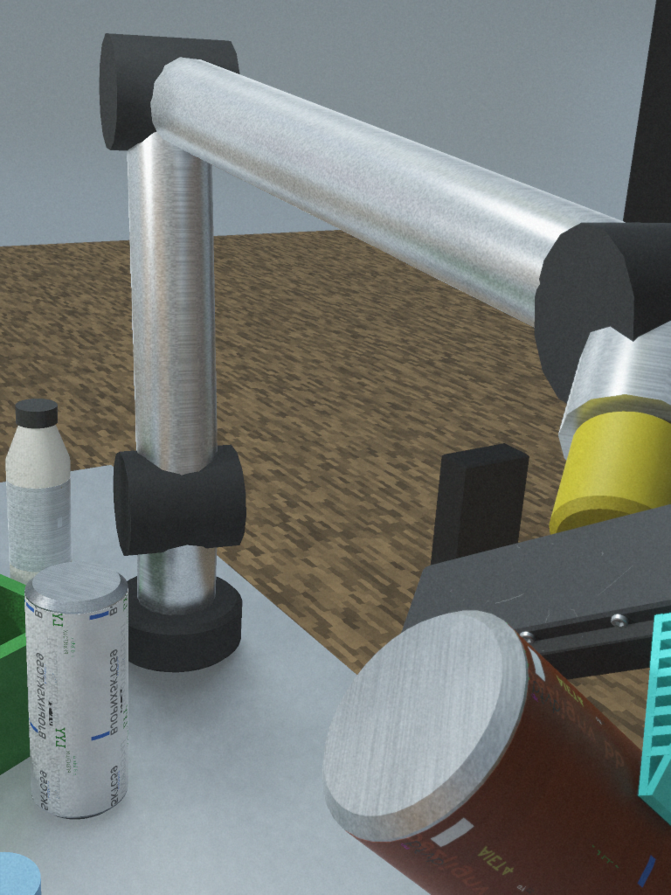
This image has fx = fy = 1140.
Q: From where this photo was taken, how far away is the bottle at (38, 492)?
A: roughly 32.9 in
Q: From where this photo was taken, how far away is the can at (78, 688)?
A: roughly 23.3 in
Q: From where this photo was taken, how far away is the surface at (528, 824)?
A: roughly 10.6 in
